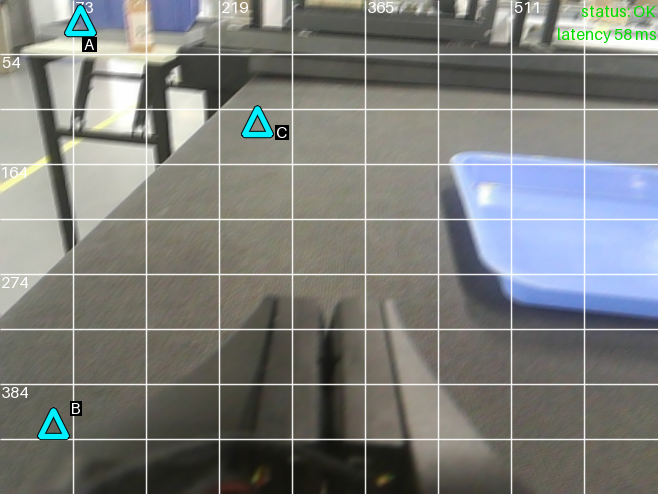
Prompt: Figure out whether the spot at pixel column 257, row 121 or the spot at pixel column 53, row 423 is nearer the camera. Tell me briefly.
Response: the spot at pixel column 53, row 423

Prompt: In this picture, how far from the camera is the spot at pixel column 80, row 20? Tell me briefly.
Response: Roughly 146.5cm from the viewpoint.

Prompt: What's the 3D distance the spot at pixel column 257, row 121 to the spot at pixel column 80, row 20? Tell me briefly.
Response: Approximately 102.9cm.

